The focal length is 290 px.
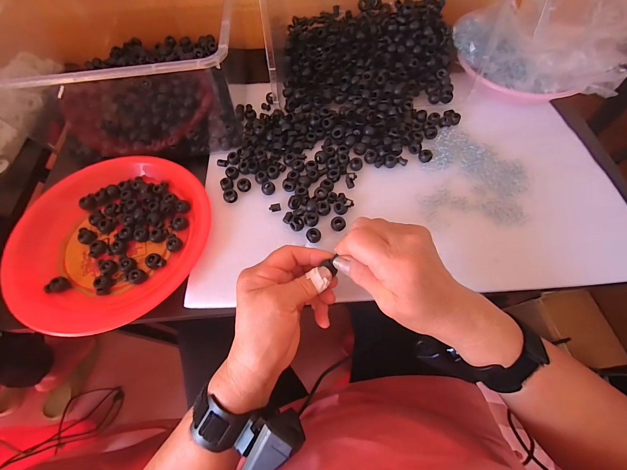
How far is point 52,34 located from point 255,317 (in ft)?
1.962

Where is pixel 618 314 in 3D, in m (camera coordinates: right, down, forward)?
(0.585, 0.153, 0.557)

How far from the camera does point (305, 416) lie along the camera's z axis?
0.388m

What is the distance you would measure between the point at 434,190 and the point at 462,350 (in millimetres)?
203

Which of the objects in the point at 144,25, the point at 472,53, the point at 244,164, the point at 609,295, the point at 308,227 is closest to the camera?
the point at 308,227

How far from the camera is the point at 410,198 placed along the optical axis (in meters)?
0.366

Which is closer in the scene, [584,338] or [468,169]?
[468,169]

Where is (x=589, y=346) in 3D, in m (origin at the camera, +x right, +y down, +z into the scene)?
(0.559, 0.227, 0.589)

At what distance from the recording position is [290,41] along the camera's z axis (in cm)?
46.3

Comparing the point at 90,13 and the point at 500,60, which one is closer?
the point at 500,60

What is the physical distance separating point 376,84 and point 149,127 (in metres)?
0.331

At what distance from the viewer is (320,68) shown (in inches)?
17.68

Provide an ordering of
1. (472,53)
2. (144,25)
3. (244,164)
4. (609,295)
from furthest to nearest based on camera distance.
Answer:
(609,295) → (144,25) → (472,53) → (244,164)

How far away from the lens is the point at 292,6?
456 mm

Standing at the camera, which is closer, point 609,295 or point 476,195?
point 476,195

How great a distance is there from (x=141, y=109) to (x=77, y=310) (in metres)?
0.269

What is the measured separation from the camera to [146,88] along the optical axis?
0.418 meters

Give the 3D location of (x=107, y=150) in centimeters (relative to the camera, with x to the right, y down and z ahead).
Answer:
(-28.2, -11.5, 39.6)

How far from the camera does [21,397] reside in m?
0.919

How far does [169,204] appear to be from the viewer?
1.220ft

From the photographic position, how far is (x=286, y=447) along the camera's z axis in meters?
0.230

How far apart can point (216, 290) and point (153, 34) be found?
0.471 meters

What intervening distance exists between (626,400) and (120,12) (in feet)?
2.648
